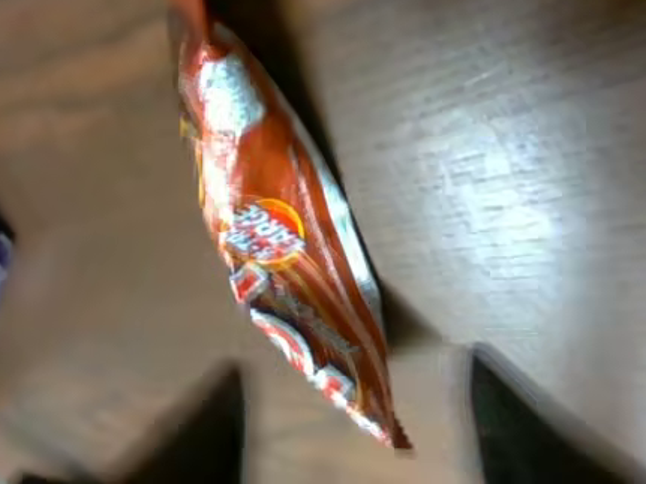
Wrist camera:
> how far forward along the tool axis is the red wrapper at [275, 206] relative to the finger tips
Roughly 6.3cm
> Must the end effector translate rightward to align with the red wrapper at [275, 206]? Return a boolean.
False
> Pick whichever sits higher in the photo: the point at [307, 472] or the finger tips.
The finger tips
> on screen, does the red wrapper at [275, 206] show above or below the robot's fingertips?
Above
